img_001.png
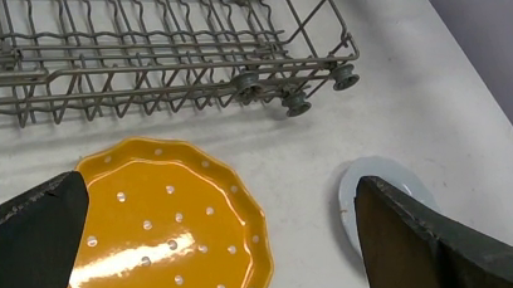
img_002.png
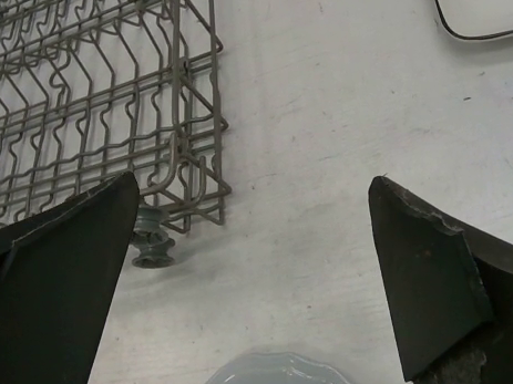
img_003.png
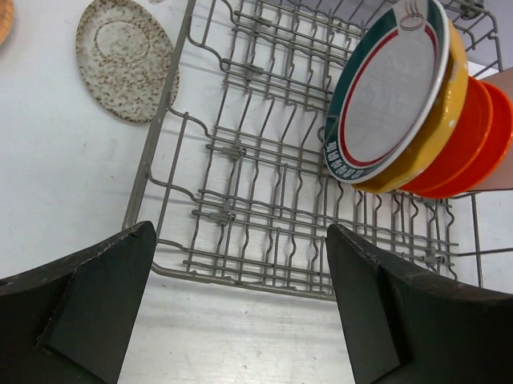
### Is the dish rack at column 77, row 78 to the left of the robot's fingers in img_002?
Yep

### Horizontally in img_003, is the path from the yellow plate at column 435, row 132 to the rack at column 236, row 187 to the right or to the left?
Left

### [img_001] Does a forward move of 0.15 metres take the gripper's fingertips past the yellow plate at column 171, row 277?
Yep

